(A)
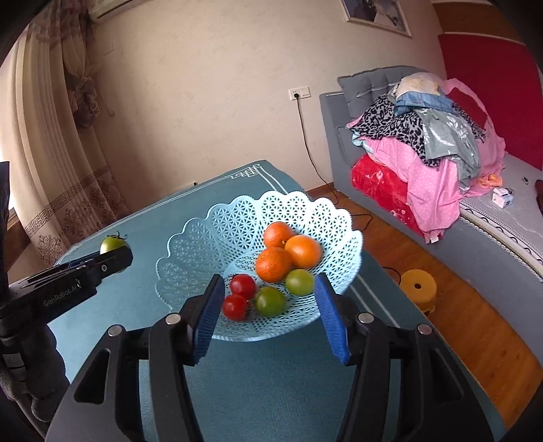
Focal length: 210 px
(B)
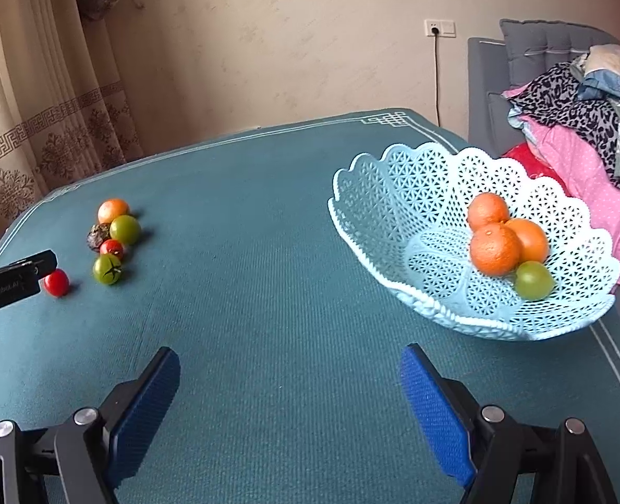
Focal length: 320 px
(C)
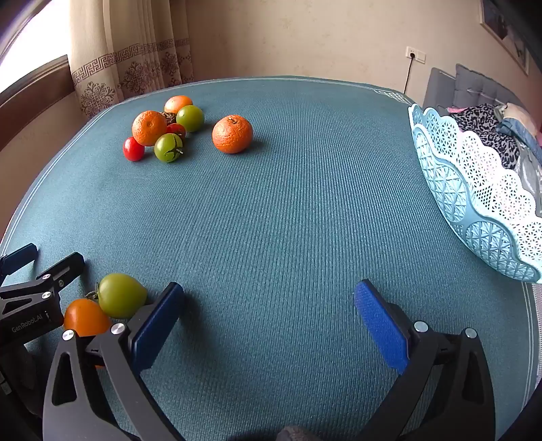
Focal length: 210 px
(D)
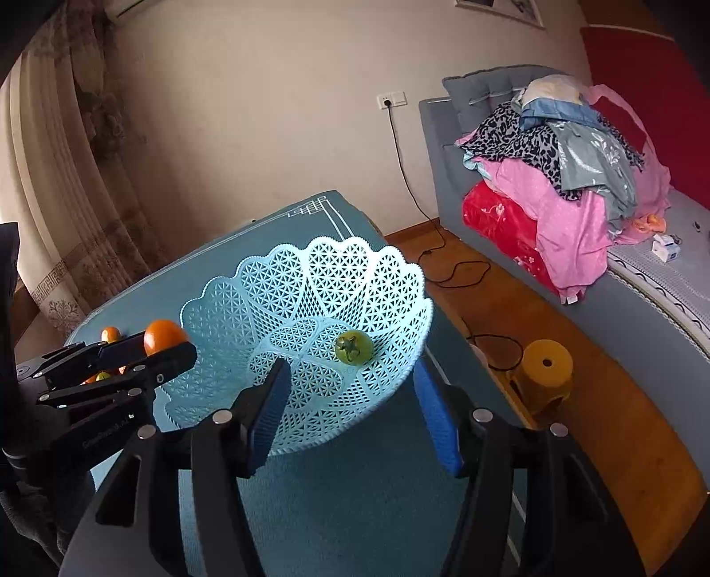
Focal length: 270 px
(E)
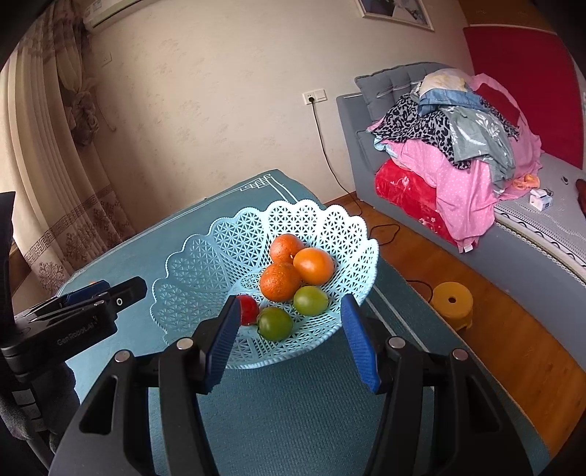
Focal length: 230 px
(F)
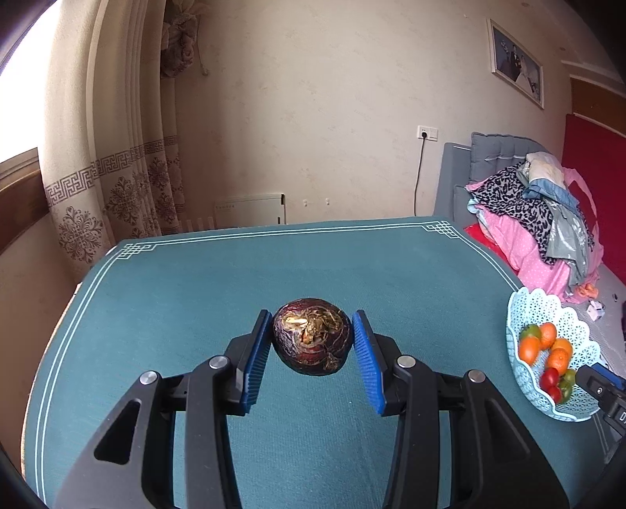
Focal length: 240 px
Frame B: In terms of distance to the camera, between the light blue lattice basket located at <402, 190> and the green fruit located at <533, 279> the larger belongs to the light blue lattice basket.
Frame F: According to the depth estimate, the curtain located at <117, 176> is 48 cm from the camera.
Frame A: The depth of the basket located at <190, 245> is 25 cm.
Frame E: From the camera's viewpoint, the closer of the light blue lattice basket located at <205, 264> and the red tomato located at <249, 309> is the red tomato.
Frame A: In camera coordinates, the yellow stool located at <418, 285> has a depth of 71 cm.
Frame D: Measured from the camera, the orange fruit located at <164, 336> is 15 cm away.
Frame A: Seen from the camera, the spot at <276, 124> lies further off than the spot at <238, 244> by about 116 cm.
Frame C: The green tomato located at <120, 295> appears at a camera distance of 9 cm.
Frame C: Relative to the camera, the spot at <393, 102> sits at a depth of 31 cm.
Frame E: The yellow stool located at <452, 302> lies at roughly 69 cm from the camera.
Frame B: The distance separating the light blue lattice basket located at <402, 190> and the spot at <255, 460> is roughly 23 cm.
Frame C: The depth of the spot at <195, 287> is 11 cm.
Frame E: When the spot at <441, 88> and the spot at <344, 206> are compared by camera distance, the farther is the spot at <344, 206>.
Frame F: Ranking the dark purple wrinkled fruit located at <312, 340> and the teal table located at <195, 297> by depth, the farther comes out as the teal table.
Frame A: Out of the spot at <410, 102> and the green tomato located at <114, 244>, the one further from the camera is the spot at <410, 102>.
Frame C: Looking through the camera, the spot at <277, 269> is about 12 cm away.
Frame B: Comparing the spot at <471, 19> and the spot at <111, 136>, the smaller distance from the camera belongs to the spot at <111, 136>.
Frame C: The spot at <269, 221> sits 14 cm from the camera.
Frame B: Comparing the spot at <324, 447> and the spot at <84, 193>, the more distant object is the spot at <84, 193>.
